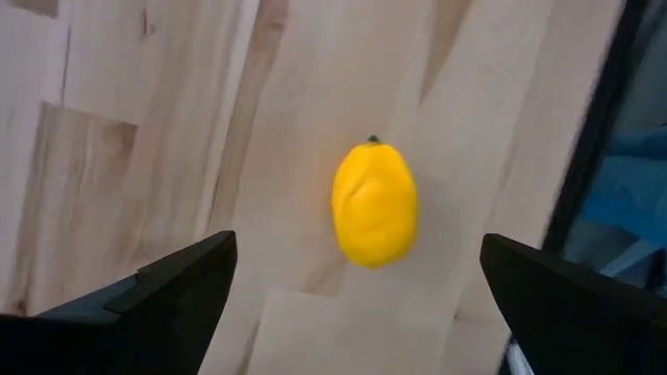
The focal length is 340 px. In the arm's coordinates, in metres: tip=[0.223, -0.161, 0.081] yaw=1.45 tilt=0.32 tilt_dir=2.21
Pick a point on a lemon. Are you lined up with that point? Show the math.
Lemon: pixel (374, 204)
Going straight down, the gripper lands at: (316, 202)
Gap right in the image: about 0.021 m
Gap up in the image: about 0.006 m
Image right, in the arm's axes = (cos(yaw), sin(yaw)) = (cos(1.45), sin(1.45)) = (0.121, 0.993)
Image up, in the arm's axes = (-sin(yaw), cos(yaw)) = (-0.993, 0.121)
Move = gap right * image right + gap up * image up = 0.021 * (0.121, 0.993) + 0.006 * (-0.993, 0.121) = (-0.003, 0.022) m
Target = tip + move = (0.223, -0.161) + (-0.003, 0.022) = (0.220, -0.139) m
Distance to move = sqrt((-0.003)^2 + 0.022^2) = 0.022 m
Lined up (within 0.02 m)? 0.022 >= 0.02, so no
